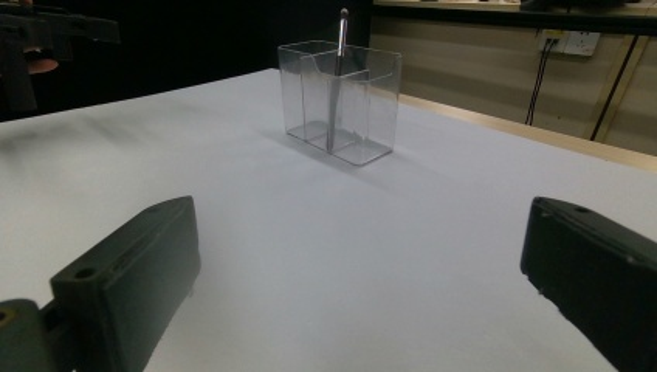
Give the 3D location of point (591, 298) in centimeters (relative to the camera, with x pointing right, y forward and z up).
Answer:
(5.1, 6.4, -2.1)

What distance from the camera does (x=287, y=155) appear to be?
36.4 cm

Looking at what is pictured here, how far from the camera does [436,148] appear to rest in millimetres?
369

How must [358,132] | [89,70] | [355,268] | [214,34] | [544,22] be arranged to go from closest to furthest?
[355,268]
[358,132]
[89,70]
[214,34]
[544,22]

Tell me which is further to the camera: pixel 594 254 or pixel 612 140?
pixel 612 140

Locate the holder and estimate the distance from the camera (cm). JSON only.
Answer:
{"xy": [341, 101], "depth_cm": 31.6}

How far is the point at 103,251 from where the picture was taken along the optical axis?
6.3cm

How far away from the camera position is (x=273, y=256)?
0.234 metres

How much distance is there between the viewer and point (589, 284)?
0.211 feet

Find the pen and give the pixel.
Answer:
(338, 70)

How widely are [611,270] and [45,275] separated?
0.294m

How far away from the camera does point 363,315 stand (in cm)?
19.2

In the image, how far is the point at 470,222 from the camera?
0.854 feet

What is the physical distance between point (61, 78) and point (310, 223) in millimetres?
713

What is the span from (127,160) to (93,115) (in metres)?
0.182

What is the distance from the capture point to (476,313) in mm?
190

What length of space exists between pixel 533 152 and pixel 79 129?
0.550 m

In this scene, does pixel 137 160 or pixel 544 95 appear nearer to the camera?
pixel 137 160

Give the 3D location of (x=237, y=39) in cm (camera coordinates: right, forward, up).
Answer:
(-24.4, 91.5, 40.2)
